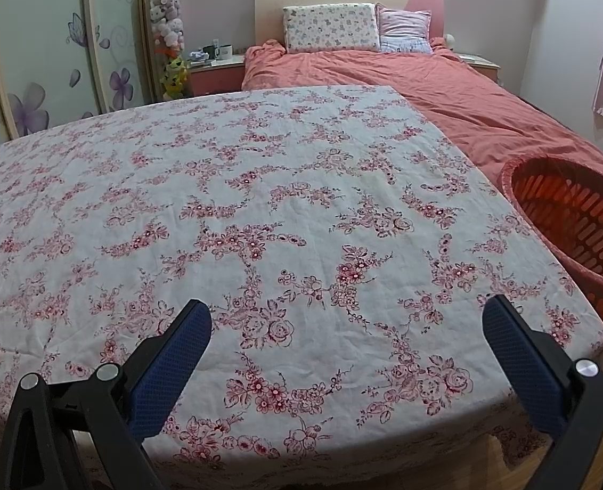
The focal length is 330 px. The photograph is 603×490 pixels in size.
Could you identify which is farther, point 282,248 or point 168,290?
point 282,248

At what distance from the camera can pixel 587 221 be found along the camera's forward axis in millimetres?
388

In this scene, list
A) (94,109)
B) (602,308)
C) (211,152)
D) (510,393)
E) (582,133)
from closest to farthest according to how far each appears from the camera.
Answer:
(510,393), (602,308), (211,152), (94,109), (582,133)

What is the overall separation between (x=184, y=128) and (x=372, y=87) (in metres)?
0.36

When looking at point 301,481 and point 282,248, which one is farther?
point 282,248

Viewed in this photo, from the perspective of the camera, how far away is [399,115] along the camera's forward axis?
1.511 feet

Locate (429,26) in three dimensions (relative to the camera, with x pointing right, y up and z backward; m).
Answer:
(0.960, 1.710, -2.019)

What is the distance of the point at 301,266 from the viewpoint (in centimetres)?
24.9

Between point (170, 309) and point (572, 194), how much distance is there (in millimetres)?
566

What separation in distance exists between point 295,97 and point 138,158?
0.29 meters

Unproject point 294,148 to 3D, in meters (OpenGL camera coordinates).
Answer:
(-0.010, 0.116, -0.387)

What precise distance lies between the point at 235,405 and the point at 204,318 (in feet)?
0.28

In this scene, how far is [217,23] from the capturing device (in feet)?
6.59

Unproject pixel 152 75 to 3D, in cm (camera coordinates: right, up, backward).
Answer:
(-122.8, 127.1, -214.7)

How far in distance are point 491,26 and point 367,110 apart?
112.05 inches

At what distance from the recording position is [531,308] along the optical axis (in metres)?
0.20

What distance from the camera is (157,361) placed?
83 mm

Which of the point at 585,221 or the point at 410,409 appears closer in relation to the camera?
the point at 410,409

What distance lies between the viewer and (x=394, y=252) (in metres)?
0.25

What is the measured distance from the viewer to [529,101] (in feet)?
8.13

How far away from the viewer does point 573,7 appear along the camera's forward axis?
149.2 centimetres

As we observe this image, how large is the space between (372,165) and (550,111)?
10.222 ft

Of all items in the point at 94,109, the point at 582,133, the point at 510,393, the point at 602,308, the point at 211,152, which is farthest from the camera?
the point at 582,133
